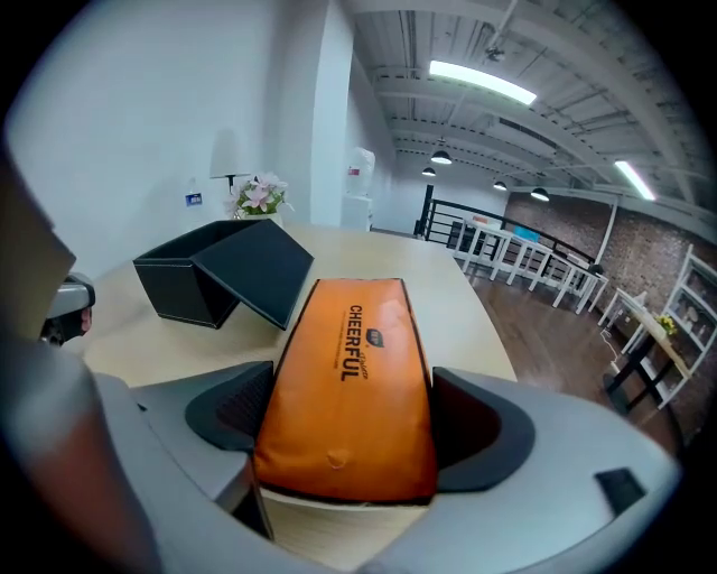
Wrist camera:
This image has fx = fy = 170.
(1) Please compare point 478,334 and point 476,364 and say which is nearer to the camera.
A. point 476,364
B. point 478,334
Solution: A
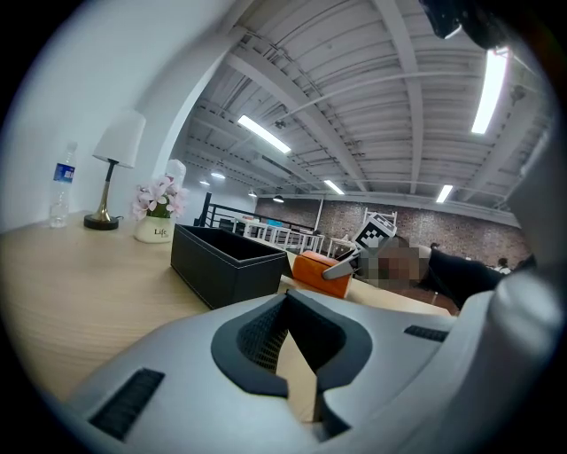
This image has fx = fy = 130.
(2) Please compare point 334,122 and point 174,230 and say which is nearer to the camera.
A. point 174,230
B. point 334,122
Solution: A
